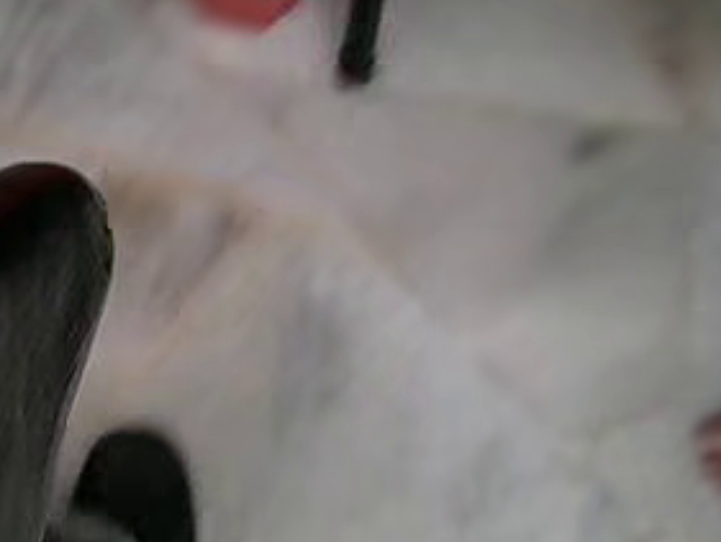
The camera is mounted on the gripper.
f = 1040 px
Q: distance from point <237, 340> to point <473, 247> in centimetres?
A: 15cm
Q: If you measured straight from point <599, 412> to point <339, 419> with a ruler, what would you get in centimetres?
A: 15cm
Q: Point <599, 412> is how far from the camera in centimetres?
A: 64cm
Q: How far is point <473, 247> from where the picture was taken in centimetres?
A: 64cm
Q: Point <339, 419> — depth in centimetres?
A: 64cm
